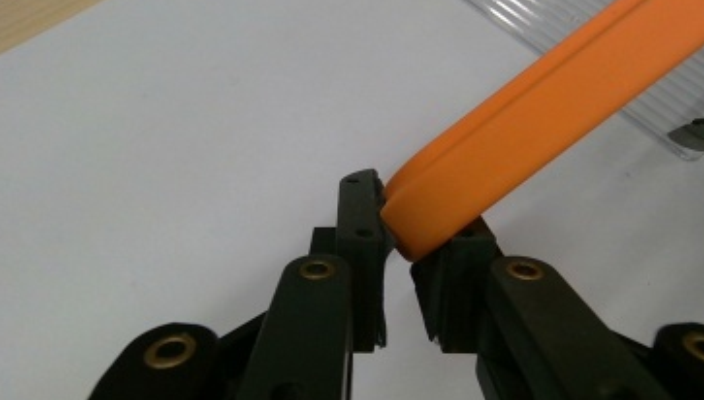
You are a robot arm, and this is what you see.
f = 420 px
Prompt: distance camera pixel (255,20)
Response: 33.2 centimeters.

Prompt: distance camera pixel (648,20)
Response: 7.6 centimeters.

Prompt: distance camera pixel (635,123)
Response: 27.8 centimeters.

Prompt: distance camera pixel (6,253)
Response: 25.9 centimeters.

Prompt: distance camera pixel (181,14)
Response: 33.8 centimeters.

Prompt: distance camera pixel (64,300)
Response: 24.5 centimeters.

